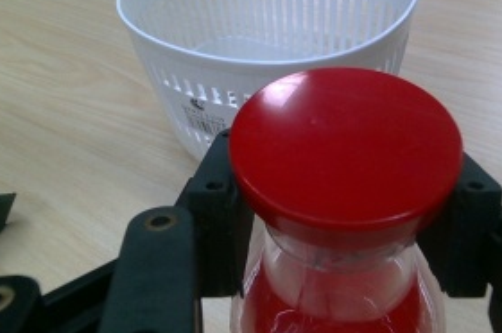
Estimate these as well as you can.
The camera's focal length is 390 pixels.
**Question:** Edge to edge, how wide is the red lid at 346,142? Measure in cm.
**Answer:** 4.2 centimetres

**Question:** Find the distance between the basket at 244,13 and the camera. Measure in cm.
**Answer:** 28.7 centimetres

